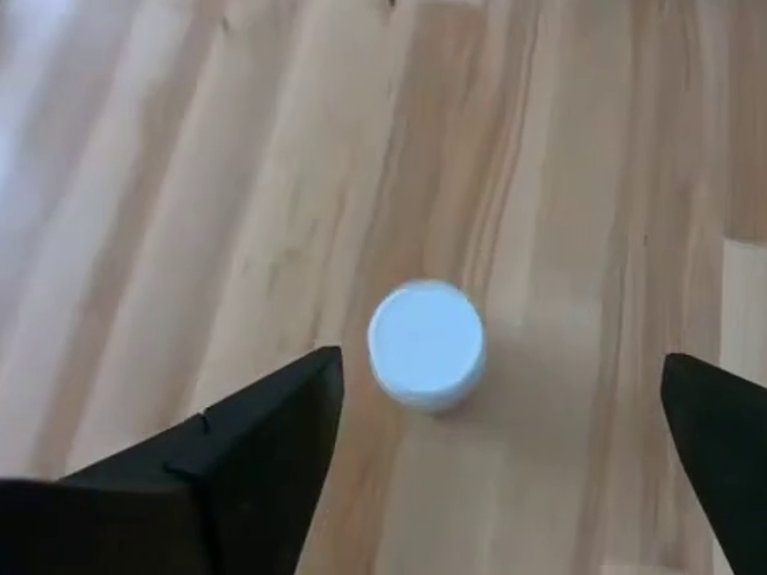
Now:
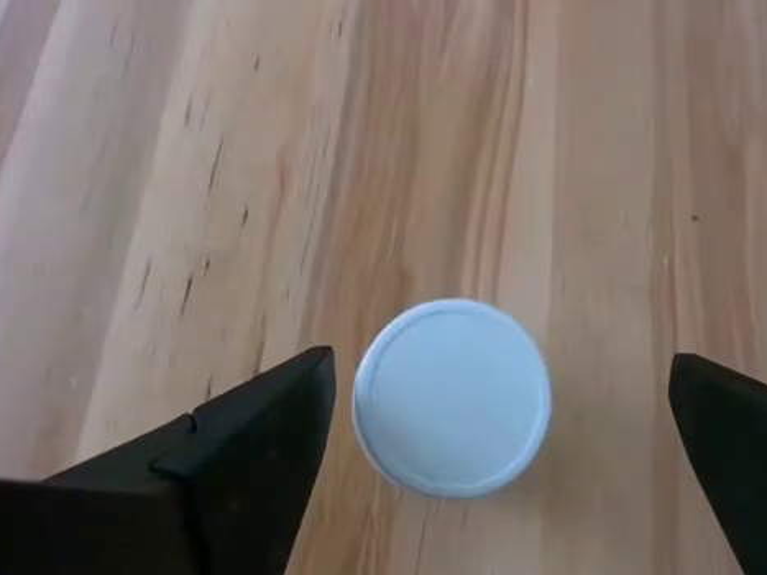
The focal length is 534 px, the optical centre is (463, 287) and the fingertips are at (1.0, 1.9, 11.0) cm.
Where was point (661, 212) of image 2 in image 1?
[618, 234]
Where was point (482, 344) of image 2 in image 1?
[441, 315]
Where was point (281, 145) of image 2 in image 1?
[342, 175]
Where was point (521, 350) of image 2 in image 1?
[465, 323]
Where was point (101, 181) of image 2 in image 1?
[221, 200]
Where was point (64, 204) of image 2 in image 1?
[197, 216]
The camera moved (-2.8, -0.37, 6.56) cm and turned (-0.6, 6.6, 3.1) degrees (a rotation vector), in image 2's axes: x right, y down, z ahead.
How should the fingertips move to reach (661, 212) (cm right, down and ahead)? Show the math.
Match in image 1: (618, 234)
Lens distortion: small
Without the rotation = (618, 234) rotated by (0.6, -6.6, -3.1) degrees = (550, 223)
Disparity in x = 550 − 661 = -111 px
Pixels from centre = 550 − 463 = 87 px
Depth = (focal length × move right − pixels from centre × move ahead) ÷ disparity = (534 × (-2.8) − 87 × 6.56) ÷ (-111) = (-1495.2 − 570.72) ÷ (-111) = -2065.92 ÷ (-111) = 18.6 cm
Right of the camera = (x − centre x) × depth ÷ focal length = (661 − 463) × 18.6 ÷ 534 = 6.9 cm
Down from the camera = (y − centre y) × depth ÷ focal length = (212 − 287) × 18.6 ÷ 534 = -2.6 cm
From the fingertips = (right, down, depth) − fingertips = (6.9, -2.6, 18.6) − (1.0, 1.9, 11.0) = (5.9, -4.5, 7.6) cm
Between the fingers? no
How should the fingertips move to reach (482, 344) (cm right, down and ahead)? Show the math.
Match in image 1: (441, 315)
Lens distortion: small
Without the rotation = (441, 315) rotated by (0.6, -6.6, -3.1) degrees = (380, 313)
Disparity in x = 380 − 482 = -102 px
Pixels from centre = 380 − 463 = -83 px
Depth = (focal length × move right − pixels from centre × move ahead) ÷ disparity = (534 × (-2.8) − (-83) × 6.56) ÷ (-102) = (-1495.2 − (-544.48)) ÷ (-102) = -950.72 ÷ (-102) = 9.3 cm
Right of the camera = (x − centre x) × depth ÷ focal length = (482 − 463) × 9.3 ÷ 534 = 0.3 cm
Down from the camera = (y − centre y) × depth ÷ focal length = (344 − 287) × 9.3 ÷ 534 = 1.0 cm
From the fingertips = (right, down, depth) − fingertips = (0.3, 1.0, 9.3) − (1.0, 1.9, 11.0) = (-0.7, -0.9, -1.7) cm
Between the fingers? maybe
